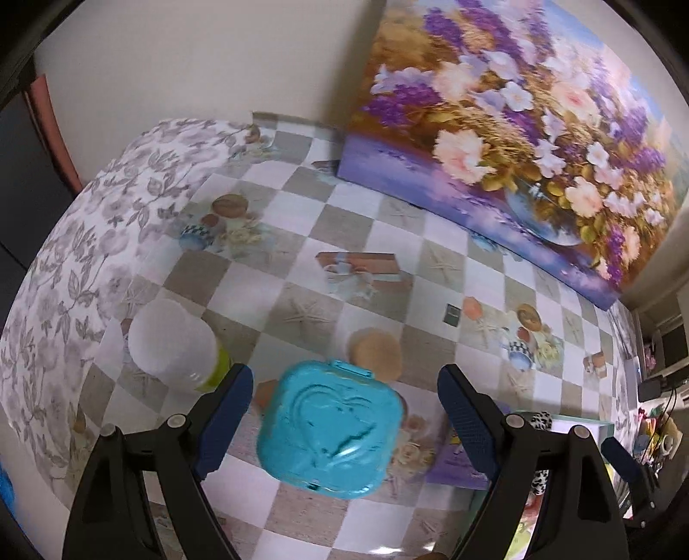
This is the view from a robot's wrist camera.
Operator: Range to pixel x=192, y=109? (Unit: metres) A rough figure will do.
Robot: 0.39
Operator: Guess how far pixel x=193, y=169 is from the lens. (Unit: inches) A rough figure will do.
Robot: 13
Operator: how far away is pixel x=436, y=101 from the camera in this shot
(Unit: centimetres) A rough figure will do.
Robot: 24
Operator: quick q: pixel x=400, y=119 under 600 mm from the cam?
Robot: Yes.
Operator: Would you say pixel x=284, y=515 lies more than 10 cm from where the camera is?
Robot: Yes.
